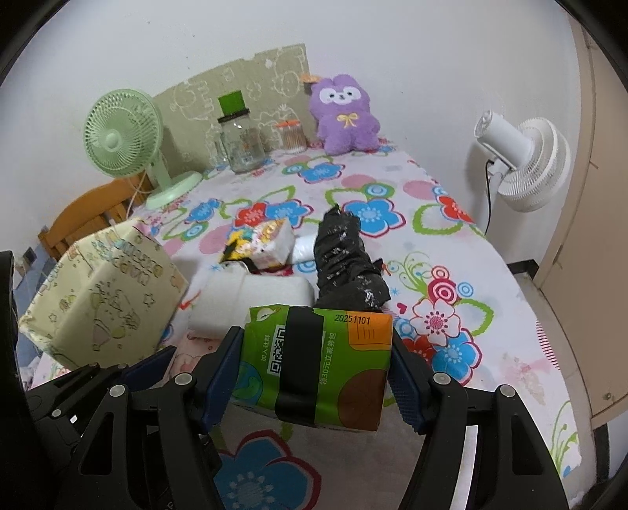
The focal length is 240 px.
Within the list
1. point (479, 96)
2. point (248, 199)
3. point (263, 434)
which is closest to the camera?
point (263, 434)

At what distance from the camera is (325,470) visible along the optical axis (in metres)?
0.105

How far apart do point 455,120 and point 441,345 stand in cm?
67.1

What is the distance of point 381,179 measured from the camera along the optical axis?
1.119 feet

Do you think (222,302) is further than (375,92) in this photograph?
No

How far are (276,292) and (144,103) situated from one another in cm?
47.6

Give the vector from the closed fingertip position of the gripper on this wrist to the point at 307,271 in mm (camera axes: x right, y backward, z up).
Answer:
(-5, -98, 34)

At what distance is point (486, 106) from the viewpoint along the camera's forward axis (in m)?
0.447

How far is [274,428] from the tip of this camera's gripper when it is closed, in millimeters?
71

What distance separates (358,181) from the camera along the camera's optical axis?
13.62 inches

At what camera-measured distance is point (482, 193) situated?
2.137 feet

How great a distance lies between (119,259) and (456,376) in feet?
0.883

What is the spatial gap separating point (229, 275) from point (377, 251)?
0.138 metres

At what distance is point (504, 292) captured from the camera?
16.2 centimetres

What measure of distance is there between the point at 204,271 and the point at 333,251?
15.9 centimetres

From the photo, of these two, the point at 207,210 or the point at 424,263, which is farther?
the point at 207,210

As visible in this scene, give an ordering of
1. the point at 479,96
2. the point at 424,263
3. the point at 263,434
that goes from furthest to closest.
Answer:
the point at 479,96
the point at 424,263
the point at 263,434

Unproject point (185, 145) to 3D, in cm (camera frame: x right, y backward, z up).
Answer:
(-36.2, -55.4, 35.2)

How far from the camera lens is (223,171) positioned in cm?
55.3

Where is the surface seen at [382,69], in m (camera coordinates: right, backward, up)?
(0.176, -0.429, 0.496)

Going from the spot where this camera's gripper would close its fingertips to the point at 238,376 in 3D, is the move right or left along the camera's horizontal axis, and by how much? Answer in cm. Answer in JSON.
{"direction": "left", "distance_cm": 3.5}

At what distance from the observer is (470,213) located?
2.333 feet

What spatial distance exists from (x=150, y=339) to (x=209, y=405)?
0.167 m

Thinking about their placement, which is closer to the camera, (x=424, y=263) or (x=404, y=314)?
(x=404, y=314)

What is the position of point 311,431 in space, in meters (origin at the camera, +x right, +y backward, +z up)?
(0.000, -0.125, -0.101)

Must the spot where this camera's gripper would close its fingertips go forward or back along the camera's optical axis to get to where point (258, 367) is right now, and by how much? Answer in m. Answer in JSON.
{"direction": "back", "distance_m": 0.030}

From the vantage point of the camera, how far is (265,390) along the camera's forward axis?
9.3 cm
